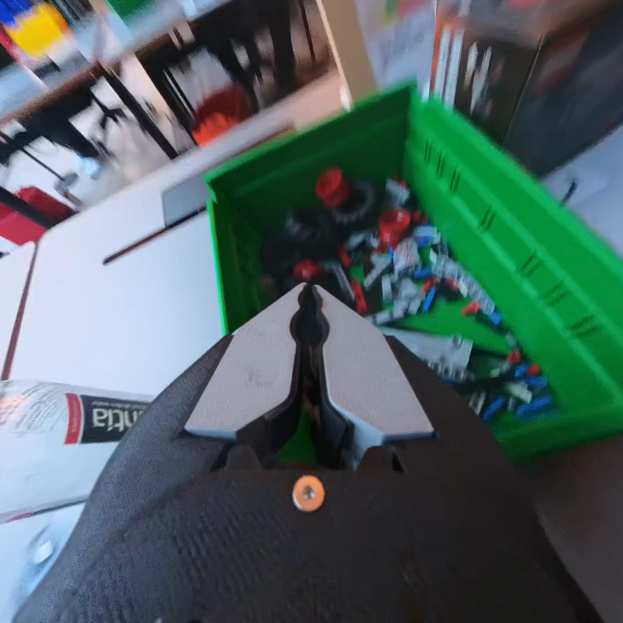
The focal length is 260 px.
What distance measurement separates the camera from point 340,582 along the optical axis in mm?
40

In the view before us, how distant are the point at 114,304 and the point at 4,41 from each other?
4659 millimetres

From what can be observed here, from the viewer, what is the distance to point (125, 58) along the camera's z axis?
1.083 m

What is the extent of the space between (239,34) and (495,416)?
1.744 m

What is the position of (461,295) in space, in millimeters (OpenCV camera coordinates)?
(135, -15, 235)

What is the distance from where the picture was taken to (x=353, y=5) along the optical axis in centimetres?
22.2

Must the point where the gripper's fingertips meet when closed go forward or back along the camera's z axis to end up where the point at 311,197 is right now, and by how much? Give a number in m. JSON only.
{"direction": "forward", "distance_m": 0.145}

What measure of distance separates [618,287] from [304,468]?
0.670 ft

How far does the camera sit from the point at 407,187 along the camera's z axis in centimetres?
29.6

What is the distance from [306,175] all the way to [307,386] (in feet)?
0.699

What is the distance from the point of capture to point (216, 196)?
0.252 meters

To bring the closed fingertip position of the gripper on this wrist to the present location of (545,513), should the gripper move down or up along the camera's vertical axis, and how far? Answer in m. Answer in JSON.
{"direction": "down", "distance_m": 0.146}

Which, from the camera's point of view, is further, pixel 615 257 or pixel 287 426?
pixel 615 257

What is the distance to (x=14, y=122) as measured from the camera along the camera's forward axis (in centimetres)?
119.8

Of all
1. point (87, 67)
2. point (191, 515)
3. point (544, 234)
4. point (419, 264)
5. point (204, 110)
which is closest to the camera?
point (191, 515)

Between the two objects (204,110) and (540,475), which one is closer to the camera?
(540,475)

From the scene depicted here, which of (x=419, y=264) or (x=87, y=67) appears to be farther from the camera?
(x=87, y=67)

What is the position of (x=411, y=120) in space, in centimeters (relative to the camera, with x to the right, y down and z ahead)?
(9.5, -18.2, 24.9)

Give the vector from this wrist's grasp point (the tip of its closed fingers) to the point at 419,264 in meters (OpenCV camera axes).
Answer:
(0.103, -0.030, 0.097)

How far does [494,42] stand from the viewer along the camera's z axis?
0.556ft

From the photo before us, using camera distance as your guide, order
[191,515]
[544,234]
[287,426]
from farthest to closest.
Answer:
1. [544,234]
2. [287,426]
3. [191,515]

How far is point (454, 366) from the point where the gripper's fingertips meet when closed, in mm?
141

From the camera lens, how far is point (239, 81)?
1.750m

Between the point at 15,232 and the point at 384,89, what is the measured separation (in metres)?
2.885

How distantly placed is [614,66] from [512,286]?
169 mm

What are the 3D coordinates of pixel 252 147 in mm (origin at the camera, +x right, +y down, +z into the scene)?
(-99, -274, 436)

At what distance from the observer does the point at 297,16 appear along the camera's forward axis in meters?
2.351
